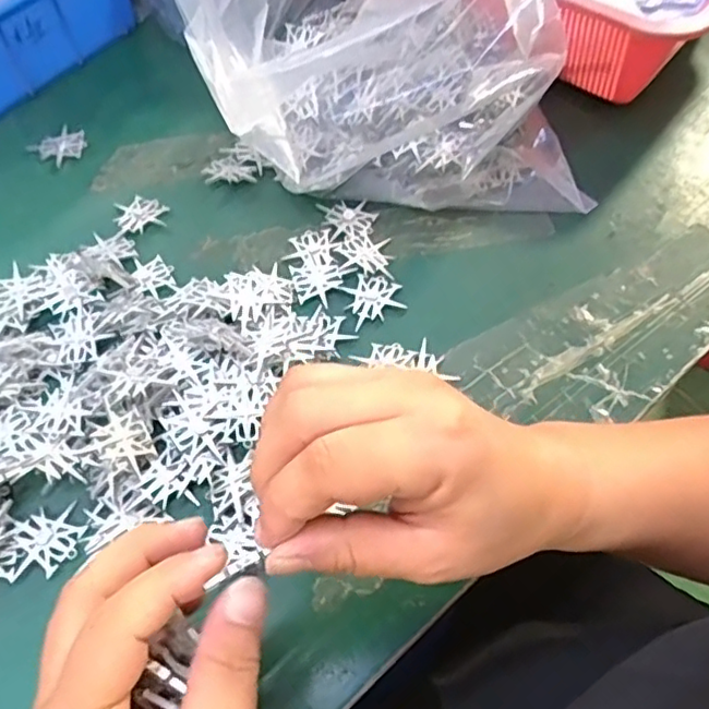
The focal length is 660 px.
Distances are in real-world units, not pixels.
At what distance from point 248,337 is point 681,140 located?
33.6 cm

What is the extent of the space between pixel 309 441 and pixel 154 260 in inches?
9.56

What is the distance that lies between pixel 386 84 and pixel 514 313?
166 mm

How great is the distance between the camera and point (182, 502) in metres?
0.324

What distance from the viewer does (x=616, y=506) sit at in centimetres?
23.5

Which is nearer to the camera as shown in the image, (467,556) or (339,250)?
(467,556)

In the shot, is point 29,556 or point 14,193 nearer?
point 29,556

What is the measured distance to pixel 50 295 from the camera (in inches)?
15.02

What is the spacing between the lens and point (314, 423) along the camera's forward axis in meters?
0.208

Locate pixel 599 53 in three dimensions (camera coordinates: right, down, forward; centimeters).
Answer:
(16.4, -20.1, 43.8)

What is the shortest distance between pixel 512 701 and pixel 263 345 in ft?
0.664

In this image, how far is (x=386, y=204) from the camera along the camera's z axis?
1.402 feet

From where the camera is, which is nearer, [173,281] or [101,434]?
[101,434]

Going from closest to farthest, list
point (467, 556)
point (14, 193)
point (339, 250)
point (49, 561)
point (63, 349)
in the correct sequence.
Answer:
point (467, 556), point (49, 561), point (63, 349), point (339, 250), point (14, 193)

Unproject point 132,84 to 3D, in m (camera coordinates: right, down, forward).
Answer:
(-0.170, -0.207, 0.503)

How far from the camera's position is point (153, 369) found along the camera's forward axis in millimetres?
343

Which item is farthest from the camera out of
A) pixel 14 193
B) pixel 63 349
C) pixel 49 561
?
pixel 14 193

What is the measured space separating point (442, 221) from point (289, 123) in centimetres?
11.8

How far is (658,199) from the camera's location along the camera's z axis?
43.1 centimetres

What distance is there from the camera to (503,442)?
0.211m

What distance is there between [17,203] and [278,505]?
1.143ft

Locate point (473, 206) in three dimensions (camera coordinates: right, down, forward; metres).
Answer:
(0.076, -0.094, 0.419)

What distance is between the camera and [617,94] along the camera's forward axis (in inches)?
17.92
